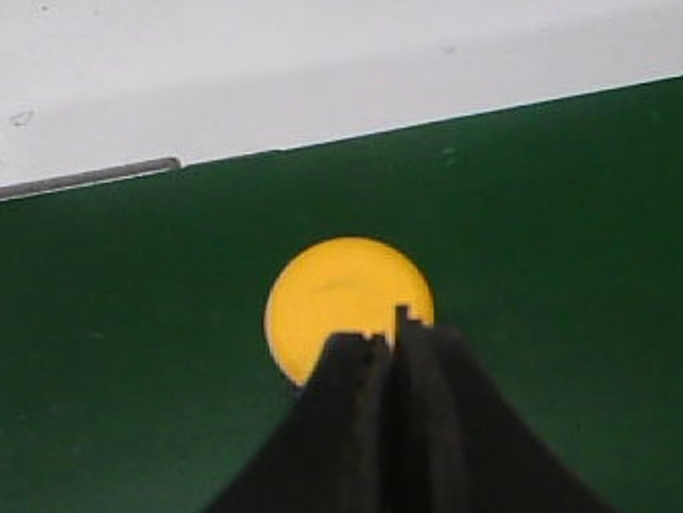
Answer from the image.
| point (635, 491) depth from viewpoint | 27.7 cm |
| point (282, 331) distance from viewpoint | 28.4 cm |
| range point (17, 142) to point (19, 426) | 15.2 cm |
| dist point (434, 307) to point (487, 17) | 16.8 cm |
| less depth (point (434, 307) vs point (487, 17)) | point (434, 307) |
